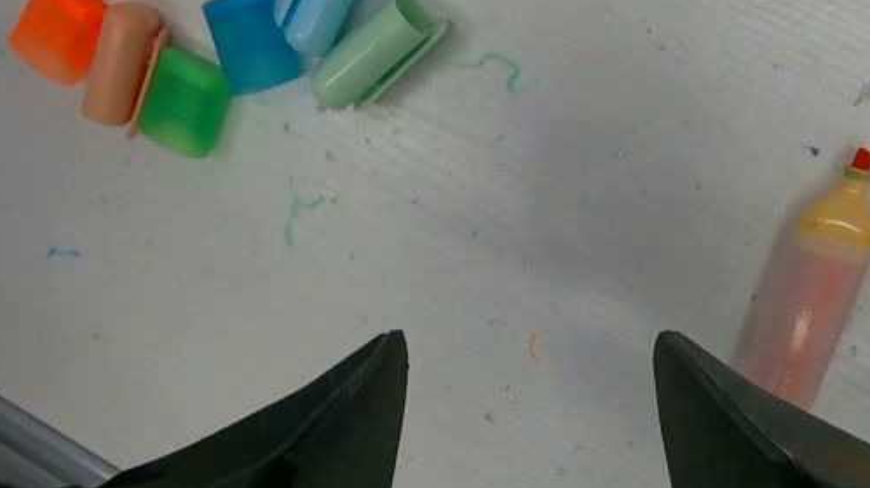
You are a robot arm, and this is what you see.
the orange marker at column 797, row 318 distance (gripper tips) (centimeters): 9
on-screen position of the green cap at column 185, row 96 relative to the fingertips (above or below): above
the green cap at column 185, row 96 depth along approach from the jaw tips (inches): 4
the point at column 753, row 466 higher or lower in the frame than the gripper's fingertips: lower
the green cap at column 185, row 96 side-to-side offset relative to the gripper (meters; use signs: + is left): +0.12
